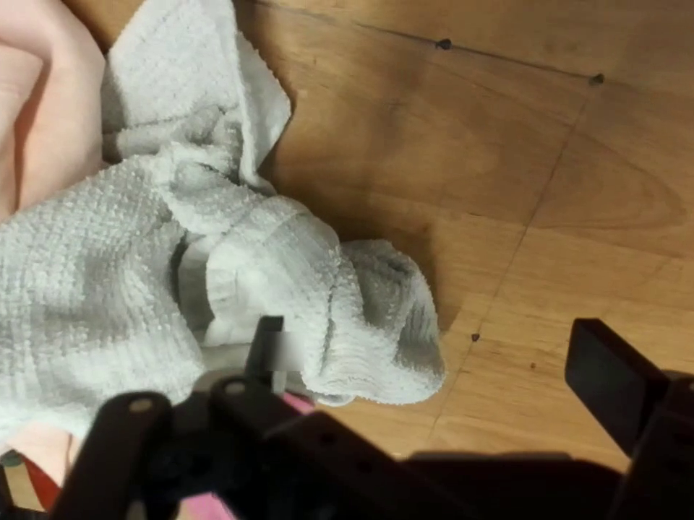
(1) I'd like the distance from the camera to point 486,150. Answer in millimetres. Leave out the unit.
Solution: 255
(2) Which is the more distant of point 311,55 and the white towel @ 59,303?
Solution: point 311,55
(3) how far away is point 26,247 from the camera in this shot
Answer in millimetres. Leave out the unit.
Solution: 197
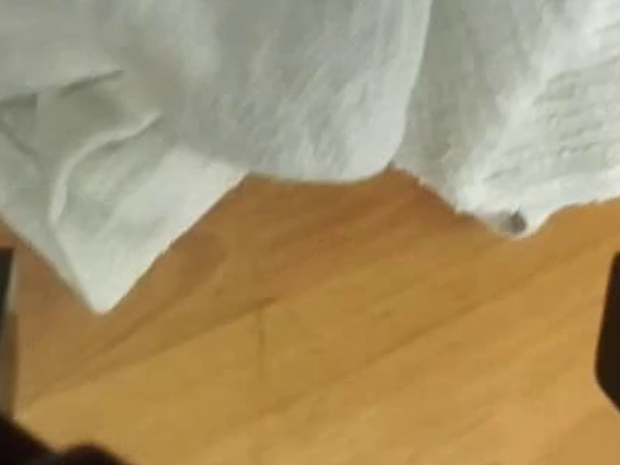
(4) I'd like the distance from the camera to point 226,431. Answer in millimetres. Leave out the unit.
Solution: 312
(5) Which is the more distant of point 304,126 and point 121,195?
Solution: point 121,195
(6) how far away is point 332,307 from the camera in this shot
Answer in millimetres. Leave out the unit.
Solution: 313
